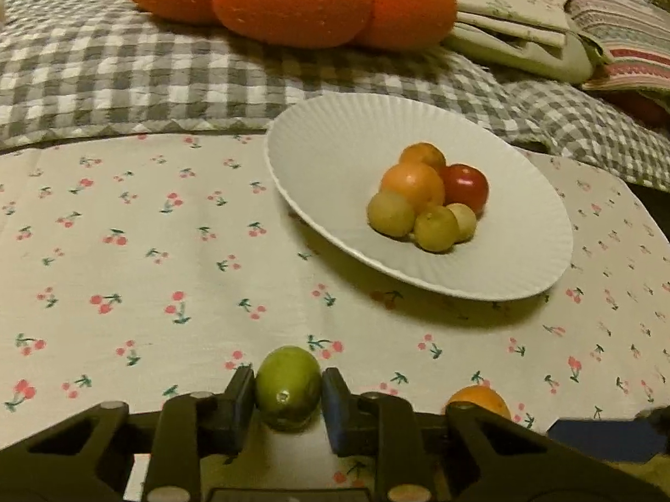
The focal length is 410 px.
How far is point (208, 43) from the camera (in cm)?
30.4
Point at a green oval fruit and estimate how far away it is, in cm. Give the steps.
Pixel: (289, 376)
Opposite edges: (288, 346), (288, 430)
Size in the image = 430 - 346 = 84 px
Physical size: about 3.2 cm
Distance = focal length * physical size / size in the image = 410 * 3.2 / 84 = 15.6 cm
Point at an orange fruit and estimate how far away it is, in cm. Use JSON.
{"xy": [417, 183], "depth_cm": 23.5}
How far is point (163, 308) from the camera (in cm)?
20.0
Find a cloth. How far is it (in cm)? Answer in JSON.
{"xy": [26, 287], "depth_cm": 19.8}
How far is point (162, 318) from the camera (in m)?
0.196
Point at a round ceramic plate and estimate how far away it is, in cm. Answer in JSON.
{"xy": [331, 146], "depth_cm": 28.0}
